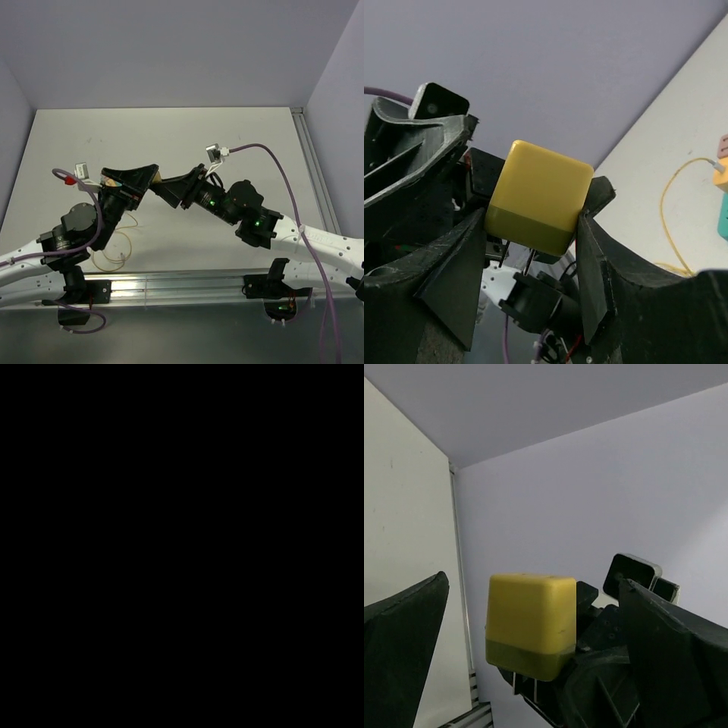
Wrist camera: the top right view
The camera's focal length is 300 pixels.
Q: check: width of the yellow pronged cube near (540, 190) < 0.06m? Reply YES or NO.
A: YES
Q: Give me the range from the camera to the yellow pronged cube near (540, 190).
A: 0.129m
